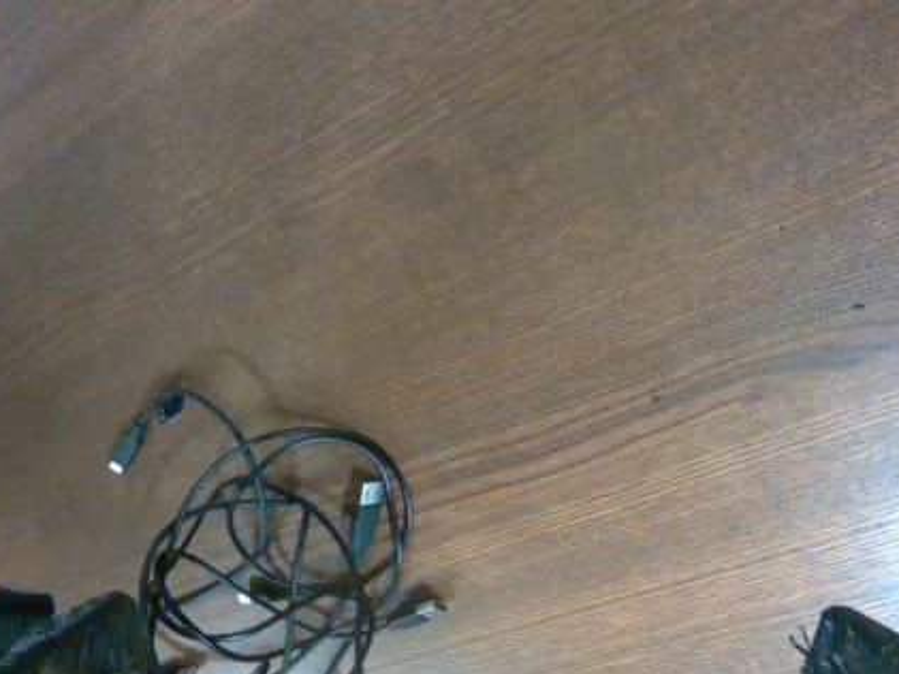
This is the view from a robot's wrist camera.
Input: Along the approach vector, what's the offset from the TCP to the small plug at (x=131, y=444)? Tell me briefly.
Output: Looks like 10.9 in.
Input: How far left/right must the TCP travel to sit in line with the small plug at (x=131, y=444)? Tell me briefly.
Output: Estimate: 8.1 in left.
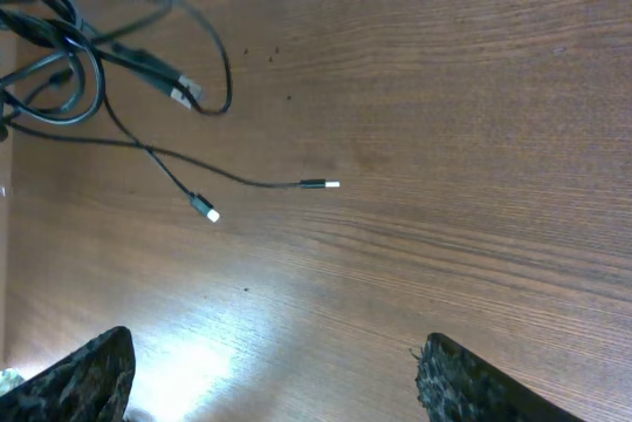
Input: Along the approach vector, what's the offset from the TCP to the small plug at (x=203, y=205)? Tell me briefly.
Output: Looks like 14.2 in.
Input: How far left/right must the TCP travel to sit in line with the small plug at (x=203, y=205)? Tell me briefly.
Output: Estimate: 3.9 in left.
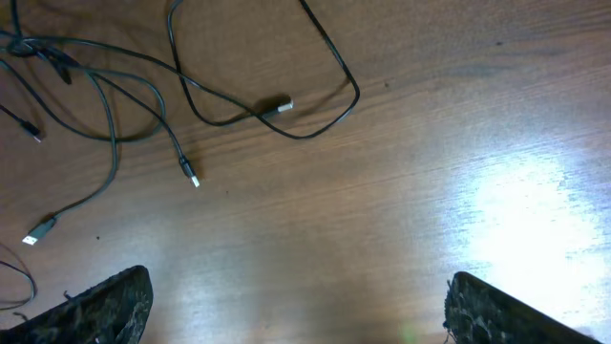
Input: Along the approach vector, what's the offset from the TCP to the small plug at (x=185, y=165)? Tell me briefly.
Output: Looks like 8.9 in.
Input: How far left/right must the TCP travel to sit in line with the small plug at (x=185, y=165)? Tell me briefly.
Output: Estimate: 4.9 in left.
